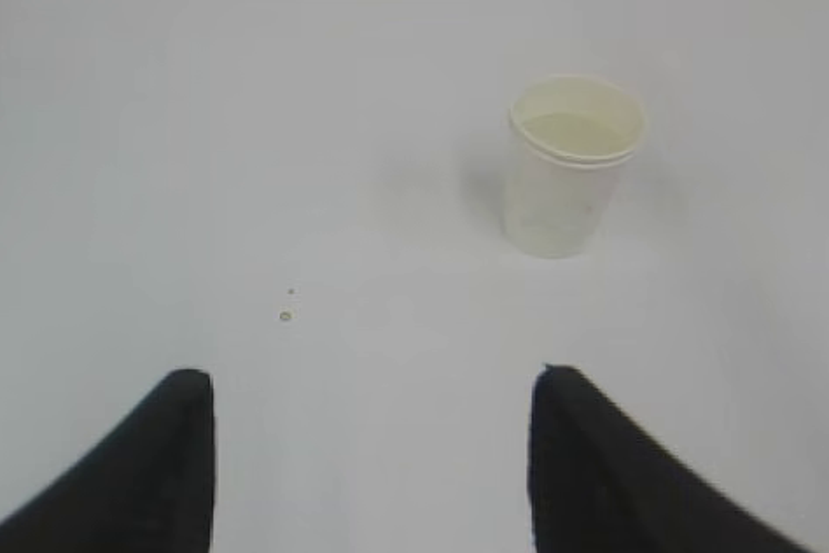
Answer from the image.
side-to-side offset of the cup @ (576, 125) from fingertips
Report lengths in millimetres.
right 124mm
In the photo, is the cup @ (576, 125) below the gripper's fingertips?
no
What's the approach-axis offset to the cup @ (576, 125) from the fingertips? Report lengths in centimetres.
38.7cm
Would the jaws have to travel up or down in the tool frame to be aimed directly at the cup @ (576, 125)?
down
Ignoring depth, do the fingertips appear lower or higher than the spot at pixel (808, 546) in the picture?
higher
